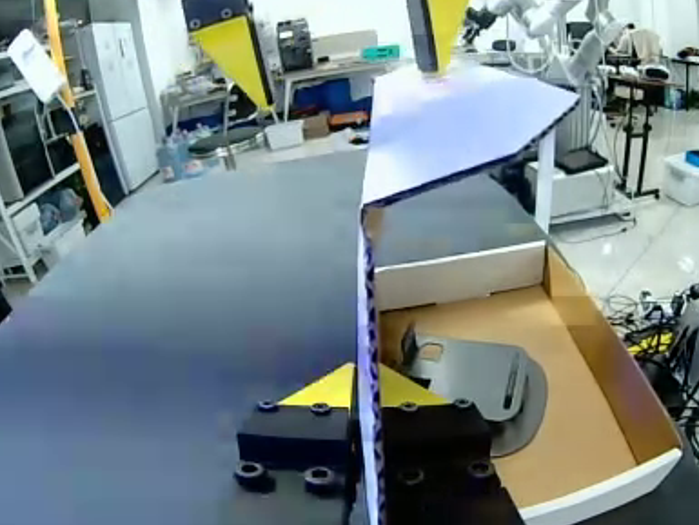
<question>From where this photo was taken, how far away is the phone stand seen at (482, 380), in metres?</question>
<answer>0.20 m</answer>
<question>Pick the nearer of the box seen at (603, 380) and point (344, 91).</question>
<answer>The box seen at (603, 380)</answer>
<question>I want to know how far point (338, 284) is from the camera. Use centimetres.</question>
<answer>34 cm</answer>
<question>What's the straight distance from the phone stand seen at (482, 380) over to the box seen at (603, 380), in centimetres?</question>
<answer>8 cm</answer>
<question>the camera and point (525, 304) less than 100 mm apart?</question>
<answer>No</answer>
